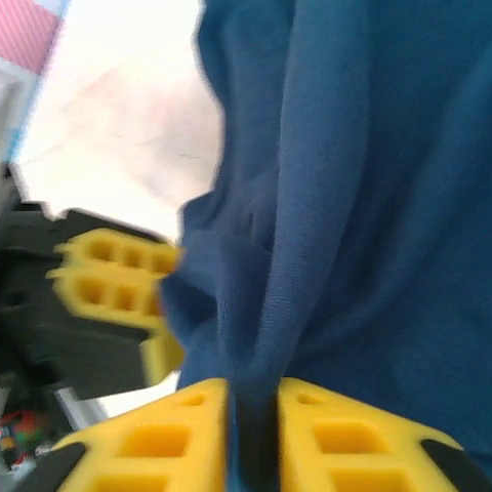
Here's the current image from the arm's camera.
Tell me the up/down offset of the dark navy blue cotton t-shirt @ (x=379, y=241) relative to the end effector's line of sight in the wrist image. I need it in millimetres.
up by 5
What distance along the pointing axis separates the jaws from the dark navy blue cotton t-shirt? I need it in millimetres. Just the number.
75
For the dark navy blue cotton t-shirt, what's the left/right correction for the gripper? I need it in millimetres.
right by 51
